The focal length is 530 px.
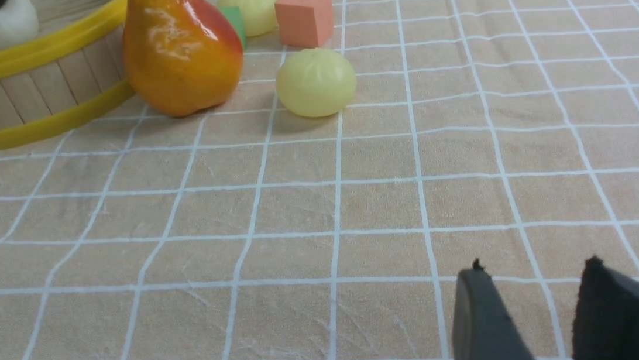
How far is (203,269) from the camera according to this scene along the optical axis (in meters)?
0.29

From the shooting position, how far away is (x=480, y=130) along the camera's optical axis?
35.0 cm

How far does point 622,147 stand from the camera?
1.053 ft

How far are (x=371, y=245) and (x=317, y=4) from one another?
0.716 feet

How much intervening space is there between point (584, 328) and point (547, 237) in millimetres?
187

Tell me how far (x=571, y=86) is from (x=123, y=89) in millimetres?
334

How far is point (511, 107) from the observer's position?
36.2cm

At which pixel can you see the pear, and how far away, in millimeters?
[182, 53], 353 millimeters

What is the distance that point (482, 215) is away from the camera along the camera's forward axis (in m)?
0.30

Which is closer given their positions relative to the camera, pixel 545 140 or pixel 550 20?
pixel 545 140

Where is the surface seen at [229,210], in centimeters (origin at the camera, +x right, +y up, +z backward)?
(-5.5, -1.8, -32.3)

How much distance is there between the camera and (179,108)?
0.38 metres

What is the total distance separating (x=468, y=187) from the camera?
1.026ft

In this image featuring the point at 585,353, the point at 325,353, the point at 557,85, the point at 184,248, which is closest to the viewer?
the point at 585,353

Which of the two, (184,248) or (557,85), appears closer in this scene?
(184,248)

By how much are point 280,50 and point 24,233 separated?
9.53 inches

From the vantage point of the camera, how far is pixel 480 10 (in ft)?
1.54

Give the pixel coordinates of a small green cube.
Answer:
[233,21]

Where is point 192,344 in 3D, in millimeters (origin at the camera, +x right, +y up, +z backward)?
(-61, -80, -259)
